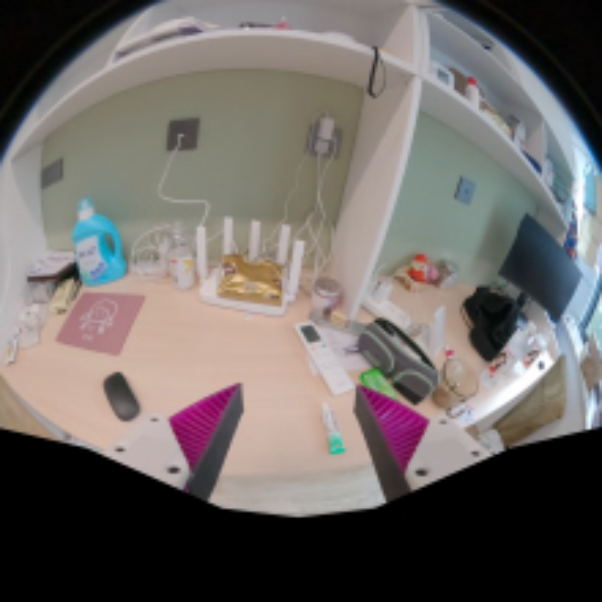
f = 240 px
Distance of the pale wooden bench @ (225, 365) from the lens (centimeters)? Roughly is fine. Around 45 cm.
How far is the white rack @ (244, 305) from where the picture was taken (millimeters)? Somewhere near 564 mm.
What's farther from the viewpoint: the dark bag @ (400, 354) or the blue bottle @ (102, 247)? The blue bottle, I'd say.
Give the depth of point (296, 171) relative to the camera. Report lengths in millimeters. Its depth is about 583 mm.
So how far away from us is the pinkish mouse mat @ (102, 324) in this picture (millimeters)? Depth: 446 mm.
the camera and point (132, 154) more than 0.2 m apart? Yes
